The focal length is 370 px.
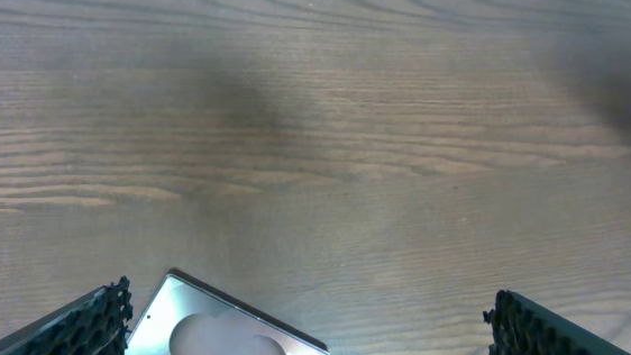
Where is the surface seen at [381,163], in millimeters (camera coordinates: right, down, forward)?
(72, -15, 400)

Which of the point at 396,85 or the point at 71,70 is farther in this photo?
the point at 396,85

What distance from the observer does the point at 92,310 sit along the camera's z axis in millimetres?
81

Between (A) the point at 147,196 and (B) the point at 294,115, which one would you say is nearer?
(A) the point at 147,196

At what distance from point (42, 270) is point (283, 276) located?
20.8 centimetres

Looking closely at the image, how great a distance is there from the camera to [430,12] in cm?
48.0

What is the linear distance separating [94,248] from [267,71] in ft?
0.809

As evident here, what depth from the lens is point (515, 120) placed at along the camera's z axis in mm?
452

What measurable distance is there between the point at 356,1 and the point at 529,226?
34.2 centimetres

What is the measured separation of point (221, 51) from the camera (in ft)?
1.332

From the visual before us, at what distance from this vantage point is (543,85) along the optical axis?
0.478m

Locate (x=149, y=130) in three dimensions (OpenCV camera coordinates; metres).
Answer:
(-0.165, -0.046, 0.363)

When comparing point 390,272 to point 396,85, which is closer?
point 390,272

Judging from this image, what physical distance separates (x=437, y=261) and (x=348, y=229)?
100mm

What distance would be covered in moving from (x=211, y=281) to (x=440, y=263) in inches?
9.05

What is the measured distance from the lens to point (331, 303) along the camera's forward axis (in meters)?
0.345

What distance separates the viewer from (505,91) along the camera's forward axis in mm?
463

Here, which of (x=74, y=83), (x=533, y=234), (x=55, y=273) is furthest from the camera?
(x=533, y=234)

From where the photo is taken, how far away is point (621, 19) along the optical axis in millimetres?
547

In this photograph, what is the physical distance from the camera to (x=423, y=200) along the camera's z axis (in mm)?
396

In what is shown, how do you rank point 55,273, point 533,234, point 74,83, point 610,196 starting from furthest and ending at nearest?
1. point 610,196
2. point 533,234
3. point 74,83
4. point 55,273

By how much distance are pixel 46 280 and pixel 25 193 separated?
0.081 metres

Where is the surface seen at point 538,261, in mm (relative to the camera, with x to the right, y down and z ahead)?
(247, 93, 399)
